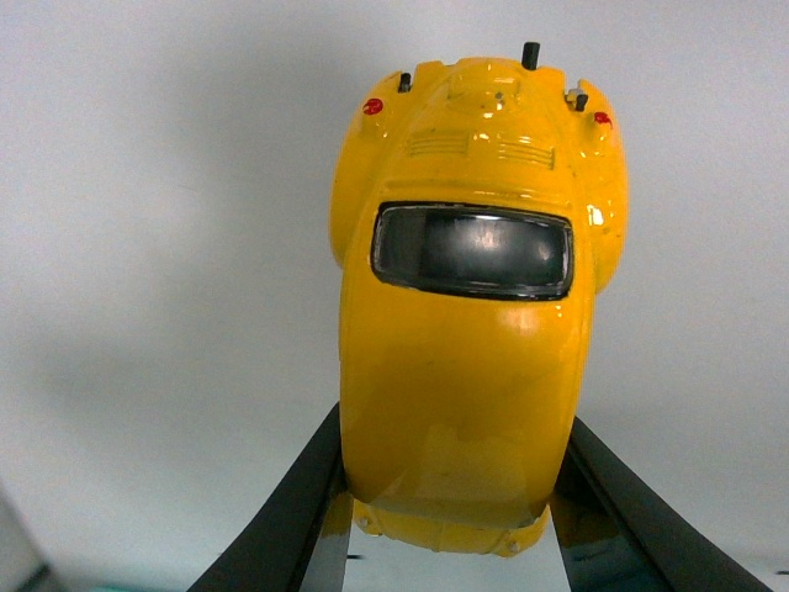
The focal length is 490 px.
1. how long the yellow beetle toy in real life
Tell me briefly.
Probably 83 mm.
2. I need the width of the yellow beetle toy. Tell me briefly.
Probably around 35 mm.
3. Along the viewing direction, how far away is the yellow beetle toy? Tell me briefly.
Its depth is about 66 mm.
